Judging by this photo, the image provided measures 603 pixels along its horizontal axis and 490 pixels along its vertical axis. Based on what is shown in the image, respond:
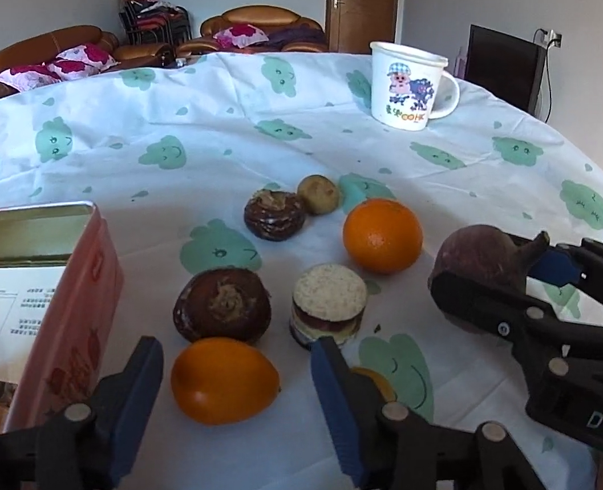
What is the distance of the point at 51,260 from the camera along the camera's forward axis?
0.569 feet

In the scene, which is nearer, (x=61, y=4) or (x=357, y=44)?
(x=61, y=4)

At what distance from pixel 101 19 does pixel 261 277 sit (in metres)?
4.43

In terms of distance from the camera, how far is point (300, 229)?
0.711 feet

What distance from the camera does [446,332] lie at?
0.561 ft

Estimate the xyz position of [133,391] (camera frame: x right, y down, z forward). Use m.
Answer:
(-0.042, 0.038, 0.075)

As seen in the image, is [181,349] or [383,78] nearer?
[181,349]

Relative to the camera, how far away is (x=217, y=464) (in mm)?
110

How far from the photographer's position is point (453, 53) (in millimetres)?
2595

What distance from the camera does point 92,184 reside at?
0.814 feet

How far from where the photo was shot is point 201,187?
25.5cm

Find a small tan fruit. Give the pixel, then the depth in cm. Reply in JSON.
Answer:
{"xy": [318, 193], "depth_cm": 23.0}

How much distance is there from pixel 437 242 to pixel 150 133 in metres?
0.29

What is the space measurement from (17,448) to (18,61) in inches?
119.09

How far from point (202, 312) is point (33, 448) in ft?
0.30

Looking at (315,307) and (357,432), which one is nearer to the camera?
(357,432)

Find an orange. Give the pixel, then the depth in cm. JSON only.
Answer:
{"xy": [222, 381], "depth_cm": 11.1}

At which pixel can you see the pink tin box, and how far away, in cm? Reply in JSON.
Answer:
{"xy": [76, 324], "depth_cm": 11.5}

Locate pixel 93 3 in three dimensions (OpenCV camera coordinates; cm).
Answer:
(-217.1, -281.4, 271.0)

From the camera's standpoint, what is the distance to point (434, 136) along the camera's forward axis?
404mm

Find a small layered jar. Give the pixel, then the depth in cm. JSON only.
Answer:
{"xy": [328, 302], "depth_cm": 14.4}
